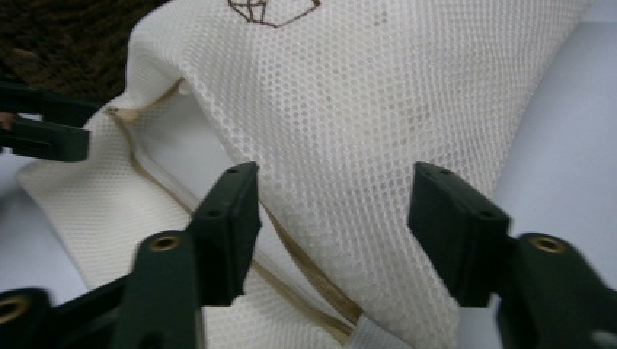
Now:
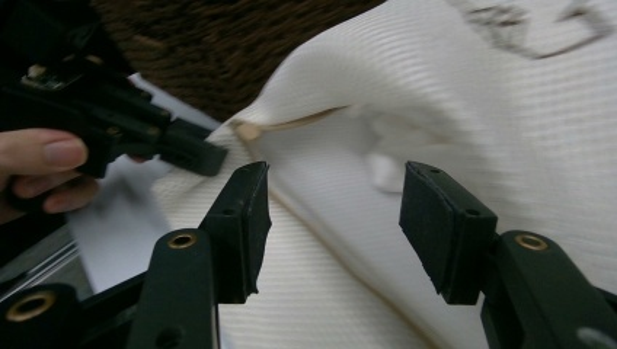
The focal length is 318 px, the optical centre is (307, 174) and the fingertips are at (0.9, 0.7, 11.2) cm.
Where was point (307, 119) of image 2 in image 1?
[162, 100]
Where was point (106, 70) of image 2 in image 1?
out of view
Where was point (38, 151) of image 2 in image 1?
out of view
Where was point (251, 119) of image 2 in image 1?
[124, 106]
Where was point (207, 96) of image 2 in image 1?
[89, 97]
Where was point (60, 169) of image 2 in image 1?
out of view
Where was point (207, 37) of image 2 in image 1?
[62, 40]
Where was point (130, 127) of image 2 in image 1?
out of view
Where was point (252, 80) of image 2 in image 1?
[121, 77]
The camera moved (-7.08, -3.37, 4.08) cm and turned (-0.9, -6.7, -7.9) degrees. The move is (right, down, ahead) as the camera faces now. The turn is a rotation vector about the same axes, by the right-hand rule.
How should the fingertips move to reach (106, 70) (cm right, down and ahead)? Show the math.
In image 1: out of view, so can't triangulate
Estimated depth ~ 20.6 cm
Right of the camera ~ -13.2 cm
Down from the camera ~ -6.8 cm
Offset = (right, down, depth) - fingertips = (-13.2, -6.8, 20.6) - (0.9, 0.7, 11.2) = (-14.1, -7.5, 9.4) cm
Between the fingers? no
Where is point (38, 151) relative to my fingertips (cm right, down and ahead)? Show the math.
In image 1: out of view, so can't triangulate
Estimated depth ~ 15.6 cm
Right of the camera ~ -13.4 cm
Down from the camera ~ -1.1 cm
Offset = (right, down, depth) - fingertips = (-13.4, -1.1, 15.6) - (0.9, 0.7, 11.2) = (-14.3, -1.8, 4.4) cm
Between the fingers? no
